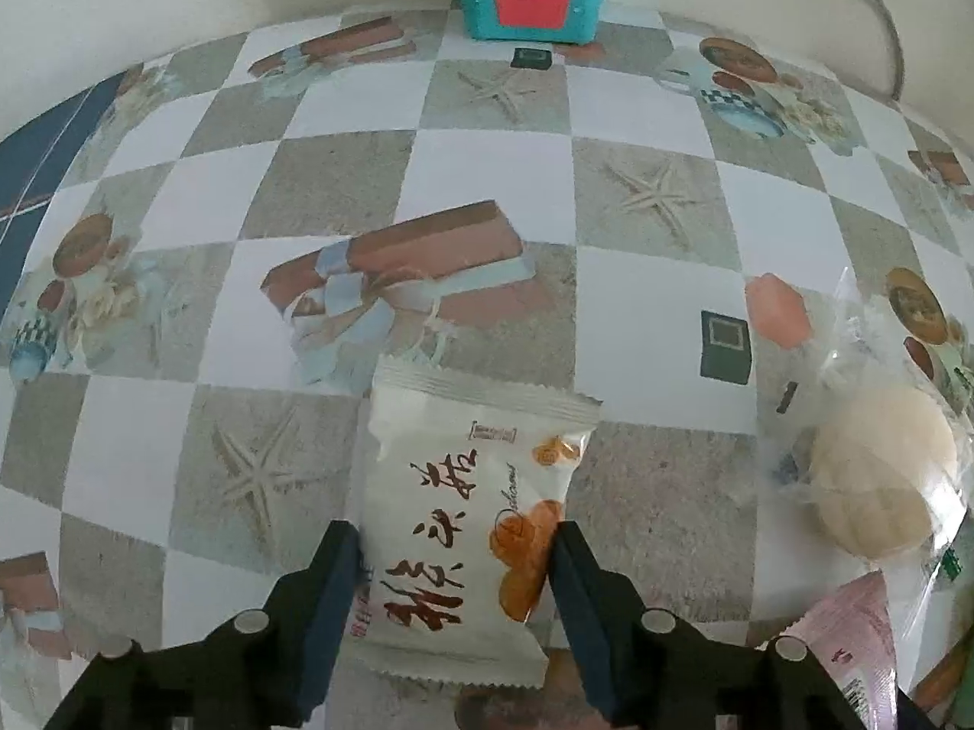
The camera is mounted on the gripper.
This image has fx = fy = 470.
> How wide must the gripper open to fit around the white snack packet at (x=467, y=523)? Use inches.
Best guess: 1.9 inches.
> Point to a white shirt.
I can't find the white shirt in this picture.
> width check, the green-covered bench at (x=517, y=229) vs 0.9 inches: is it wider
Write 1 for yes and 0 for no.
I don't see any green-covered bench in this image.
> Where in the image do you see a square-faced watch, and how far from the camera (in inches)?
I can't see the square-faced watch here.
